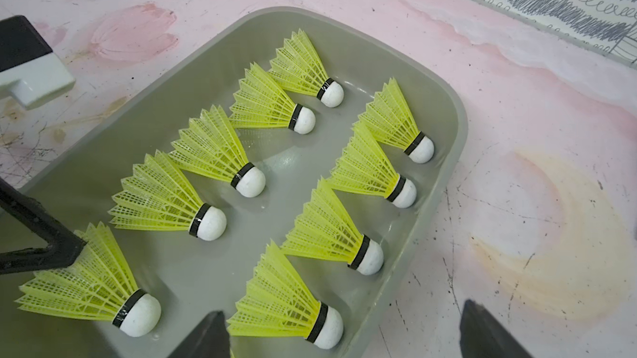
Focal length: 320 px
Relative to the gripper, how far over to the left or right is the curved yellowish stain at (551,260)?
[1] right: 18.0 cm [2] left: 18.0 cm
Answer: [1]
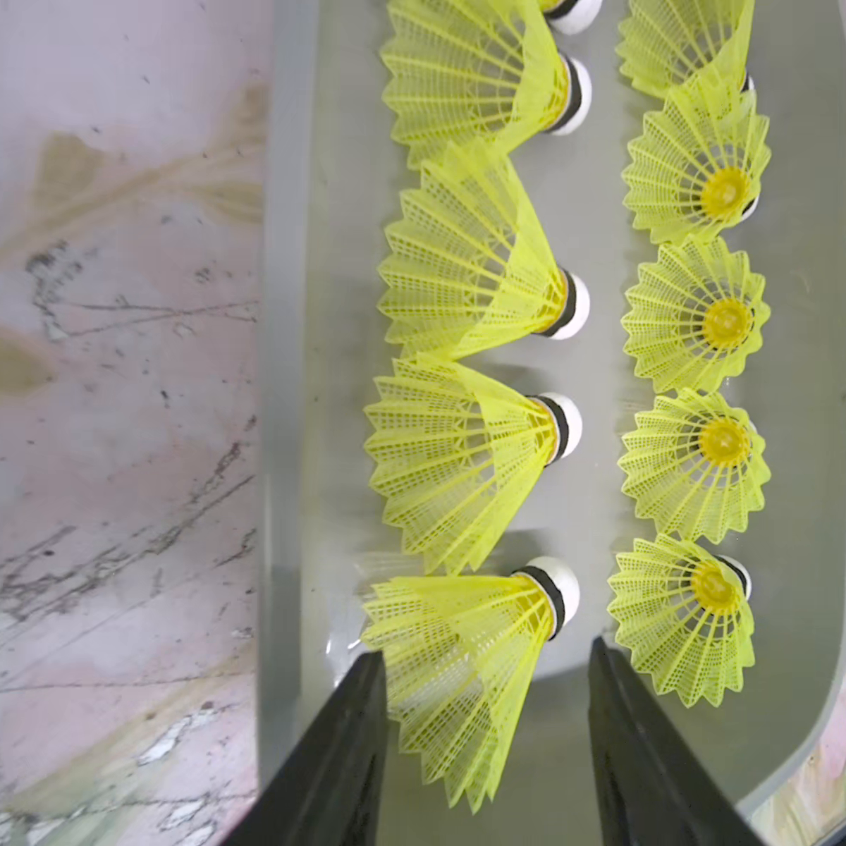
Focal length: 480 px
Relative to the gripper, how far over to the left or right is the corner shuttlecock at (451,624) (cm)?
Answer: Left: 1.1 cm.
